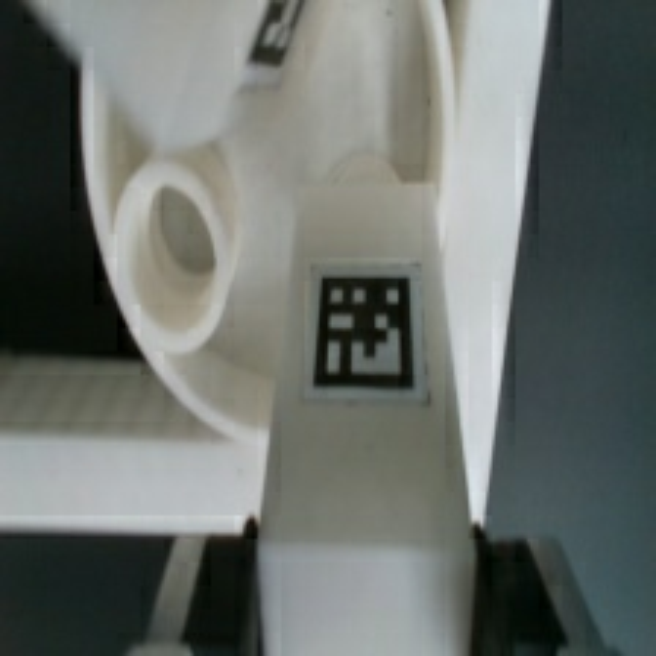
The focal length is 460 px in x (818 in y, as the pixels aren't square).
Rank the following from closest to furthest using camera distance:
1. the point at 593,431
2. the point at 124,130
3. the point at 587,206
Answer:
the point at 124,130, the point at 587,206, the point at 593,431

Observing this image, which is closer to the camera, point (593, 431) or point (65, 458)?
point (65, 458)

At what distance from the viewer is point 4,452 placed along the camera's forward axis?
14.9 cm

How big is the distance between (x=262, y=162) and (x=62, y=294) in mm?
80

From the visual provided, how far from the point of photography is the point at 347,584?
2.81 inches

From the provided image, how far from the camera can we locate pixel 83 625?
0.20 m

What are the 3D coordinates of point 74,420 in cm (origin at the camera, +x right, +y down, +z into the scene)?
(-8.5, 1.8, 15.2)

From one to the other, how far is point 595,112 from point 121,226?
153 millimetres

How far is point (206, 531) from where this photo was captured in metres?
0.16

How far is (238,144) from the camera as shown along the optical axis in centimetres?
15.2

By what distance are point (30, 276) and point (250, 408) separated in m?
0.09

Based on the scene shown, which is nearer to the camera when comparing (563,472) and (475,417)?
(475,417)

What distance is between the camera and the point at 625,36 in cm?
15.0

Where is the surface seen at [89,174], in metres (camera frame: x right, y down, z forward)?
(-0.070, -0.024, 0.134)

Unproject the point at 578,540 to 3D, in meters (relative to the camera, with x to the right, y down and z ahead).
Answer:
(0.104, 0.052, 0.198)

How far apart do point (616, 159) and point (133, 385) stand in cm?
17.4

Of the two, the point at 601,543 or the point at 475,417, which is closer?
the point at 475,417

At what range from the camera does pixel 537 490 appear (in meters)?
0.19

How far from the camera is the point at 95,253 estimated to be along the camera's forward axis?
16.6 cm

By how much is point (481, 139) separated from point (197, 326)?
89mm

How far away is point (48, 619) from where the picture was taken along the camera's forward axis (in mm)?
204

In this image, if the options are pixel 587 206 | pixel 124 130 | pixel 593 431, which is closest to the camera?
pixel 124 130

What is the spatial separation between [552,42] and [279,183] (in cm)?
9.2
